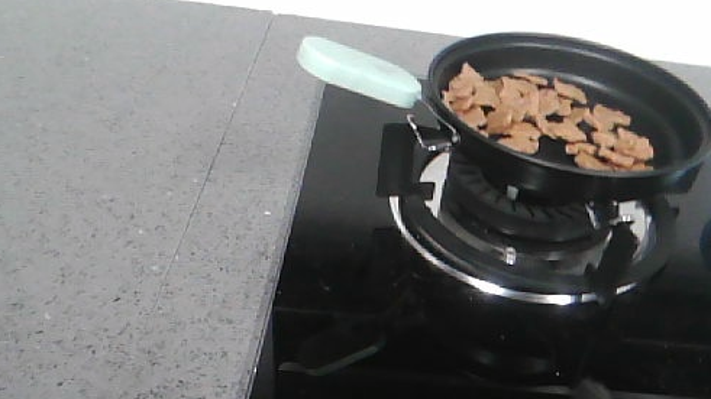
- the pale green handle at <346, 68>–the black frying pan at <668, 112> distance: 0.210 m
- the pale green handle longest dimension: 0.064 m
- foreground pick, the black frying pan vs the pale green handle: the pale green handle
